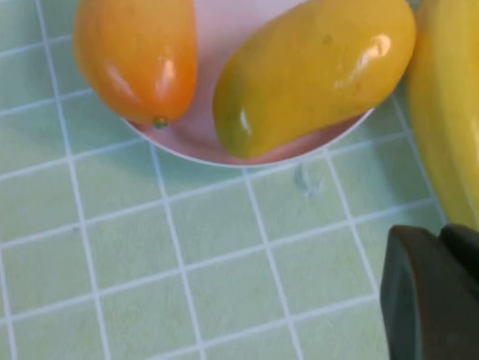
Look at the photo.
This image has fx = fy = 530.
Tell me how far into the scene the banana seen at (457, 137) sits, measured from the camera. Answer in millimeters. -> The camera is 269 millimeters from the banana seen at (457, 137).
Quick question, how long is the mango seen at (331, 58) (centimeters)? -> Best guess, 11.1 centimeters.
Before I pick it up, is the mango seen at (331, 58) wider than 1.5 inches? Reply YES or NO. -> YES.
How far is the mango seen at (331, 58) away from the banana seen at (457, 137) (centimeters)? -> It comes to 7.5 centimeters.
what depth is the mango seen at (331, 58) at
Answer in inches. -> That's 10.2 inches.
